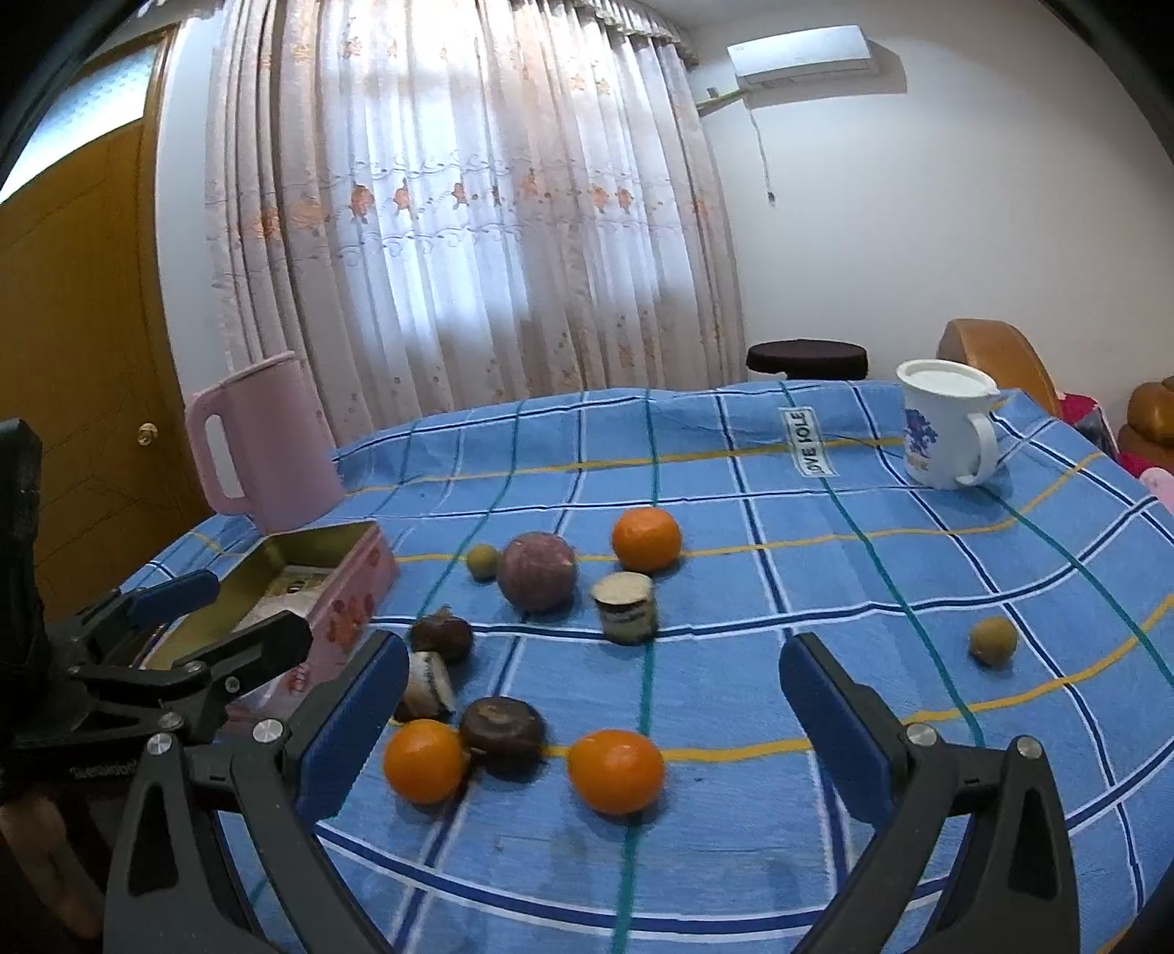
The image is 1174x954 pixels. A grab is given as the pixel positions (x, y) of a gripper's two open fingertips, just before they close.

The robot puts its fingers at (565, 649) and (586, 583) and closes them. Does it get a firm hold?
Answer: No

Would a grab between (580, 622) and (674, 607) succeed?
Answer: Yes

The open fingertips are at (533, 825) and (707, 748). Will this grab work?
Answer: Yes

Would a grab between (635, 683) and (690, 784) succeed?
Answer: No

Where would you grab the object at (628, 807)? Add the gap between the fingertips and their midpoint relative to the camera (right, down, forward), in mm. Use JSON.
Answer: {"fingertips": [[547, 798], [689, 762]], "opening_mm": 59, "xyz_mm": [11, 110, 154]}

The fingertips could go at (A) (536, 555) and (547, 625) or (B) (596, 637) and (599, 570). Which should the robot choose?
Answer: A

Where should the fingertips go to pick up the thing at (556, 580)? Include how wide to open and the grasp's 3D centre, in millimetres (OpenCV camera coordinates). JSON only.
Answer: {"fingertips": [[492, 605], [588, 568]], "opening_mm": 65, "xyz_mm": [-31, 50, 274]}

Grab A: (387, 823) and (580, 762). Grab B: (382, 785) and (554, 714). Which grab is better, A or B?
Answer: B

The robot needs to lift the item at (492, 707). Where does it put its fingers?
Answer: [[453, 722], [478, 797]]

